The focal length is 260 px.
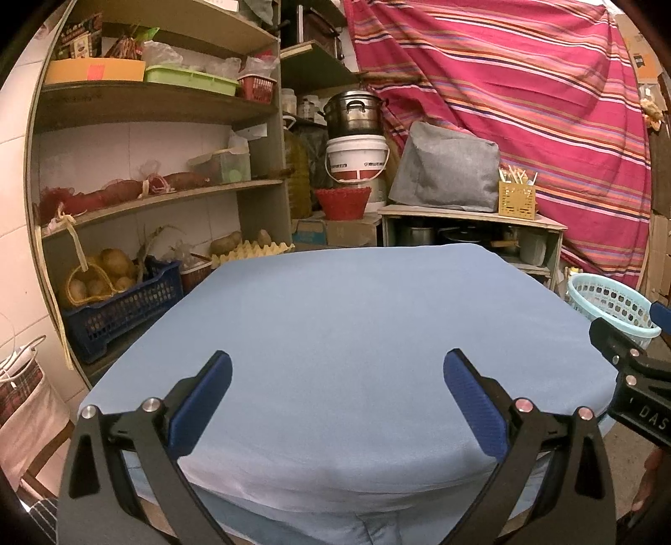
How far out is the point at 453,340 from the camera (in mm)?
285

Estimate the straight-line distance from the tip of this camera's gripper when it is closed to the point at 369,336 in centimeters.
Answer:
19.3

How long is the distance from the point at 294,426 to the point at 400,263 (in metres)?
0.43

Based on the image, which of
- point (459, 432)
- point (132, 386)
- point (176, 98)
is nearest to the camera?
point (459, 432)

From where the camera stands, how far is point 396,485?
0.437ft

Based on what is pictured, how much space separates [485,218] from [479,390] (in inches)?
35.18

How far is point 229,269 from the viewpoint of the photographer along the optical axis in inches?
24.04

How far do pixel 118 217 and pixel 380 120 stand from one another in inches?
45.18

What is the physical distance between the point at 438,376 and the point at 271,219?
922 millimetres

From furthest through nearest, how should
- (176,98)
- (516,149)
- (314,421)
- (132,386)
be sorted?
(516,149) → (176,98) → (132,386) → (314,421)

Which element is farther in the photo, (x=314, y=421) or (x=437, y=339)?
(x=437, y=339)

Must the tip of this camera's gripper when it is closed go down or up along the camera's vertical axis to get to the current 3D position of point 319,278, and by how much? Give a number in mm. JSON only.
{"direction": "up", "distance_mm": 30}

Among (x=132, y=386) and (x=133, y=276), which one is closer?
(x=132, y=386)

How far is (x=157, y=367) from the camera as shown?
0.853ft

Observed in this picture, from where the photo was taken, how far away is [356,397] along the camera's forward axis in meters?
0.22

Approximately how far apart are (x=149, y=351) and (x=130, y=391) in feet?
0.29

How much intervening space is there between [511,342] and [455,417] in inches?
5.61

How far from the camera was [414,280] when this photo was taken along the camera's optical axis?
465 millimetres

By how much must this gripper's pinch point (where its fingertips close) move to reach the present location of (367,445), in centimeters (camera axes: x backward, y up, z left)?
(-3.9, -9.8, -2.5)

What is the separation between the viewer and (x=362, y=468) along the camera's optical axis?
0.489 feet

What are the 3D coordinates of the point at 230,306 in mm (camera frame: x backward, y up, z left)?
(-419, -54, 183)

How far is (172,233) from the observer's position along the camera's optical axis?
0.74 m

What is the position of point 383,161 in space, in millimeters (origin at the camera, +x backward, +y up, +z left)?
(-1112, 535, -222)

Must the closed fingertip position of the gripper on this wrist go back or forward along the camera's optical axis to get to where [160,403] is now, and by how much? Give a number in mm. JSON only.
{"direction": "back", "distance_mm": 67}

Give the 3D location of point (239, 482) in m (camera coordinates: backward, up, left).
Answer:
(-0.136, -0.155, 0.072)

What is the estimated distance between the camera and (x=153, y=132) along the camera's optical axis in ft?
1.96

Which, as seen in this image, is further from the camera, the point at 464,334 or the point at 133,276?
the point at 133,276
